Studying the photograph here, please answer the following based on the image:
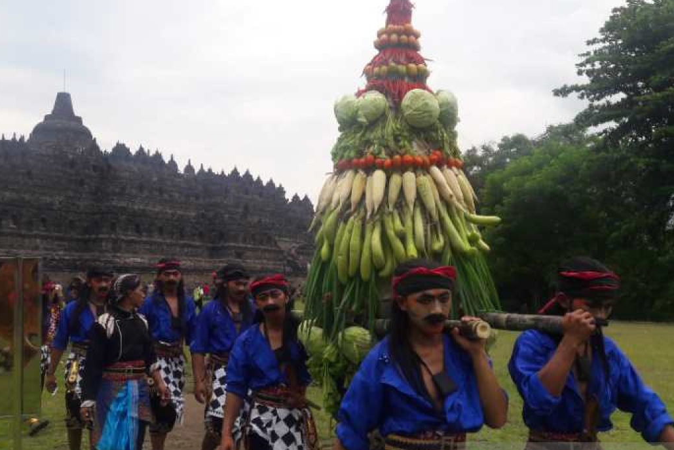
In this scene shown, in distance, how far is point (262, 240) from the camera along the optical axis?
1849 inches

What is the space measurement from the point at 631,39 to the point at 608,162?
461cm

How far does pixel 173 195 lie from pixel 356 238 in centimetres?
4118

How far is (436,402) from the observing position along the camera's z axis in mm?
2621

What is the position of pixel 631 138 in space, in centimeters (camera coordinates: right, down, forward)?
(1136, -332, 2683)

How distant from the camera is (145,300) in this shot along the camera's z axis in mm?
6436

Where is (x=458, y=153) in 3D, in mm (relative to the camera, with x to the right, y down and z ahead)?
(762, -444, 4353)

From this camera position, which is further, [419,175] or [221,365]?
[221,365]

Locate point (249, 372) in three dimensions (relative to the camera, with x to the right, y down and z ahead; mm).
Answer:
(-537, 911, 4289)

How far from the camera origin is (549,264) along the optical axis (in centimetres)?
3201

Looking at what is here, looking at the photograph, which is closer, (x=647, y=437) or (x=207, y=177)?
(x=647, y=437)

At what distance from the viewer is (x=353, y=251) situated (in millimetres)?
3878

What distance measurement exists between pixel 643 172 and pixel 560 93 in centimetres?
463

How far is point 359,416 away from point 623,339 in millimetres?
17221

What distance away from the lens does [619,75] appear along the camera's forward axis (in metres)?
26.3

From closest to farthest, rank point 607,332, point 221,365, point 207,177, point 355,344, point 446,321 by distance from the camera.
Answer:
point 446,321, point 355,344, point 221,365, point 607,332, point 207,177

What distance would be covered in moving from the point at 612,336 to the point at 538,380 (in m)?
18.6

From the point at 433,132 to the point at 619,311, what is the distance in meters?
30.2

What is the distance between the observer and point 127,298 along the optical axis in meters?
5.16

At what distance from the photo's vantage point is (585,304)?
2.78 metres

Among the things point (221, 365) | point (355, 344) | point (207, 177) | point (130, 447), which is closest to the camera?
point (355, 344)

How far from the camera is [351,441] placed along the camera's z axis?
2.67 m

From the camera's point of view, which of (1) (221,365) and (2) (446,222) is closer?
(2) (446,222)
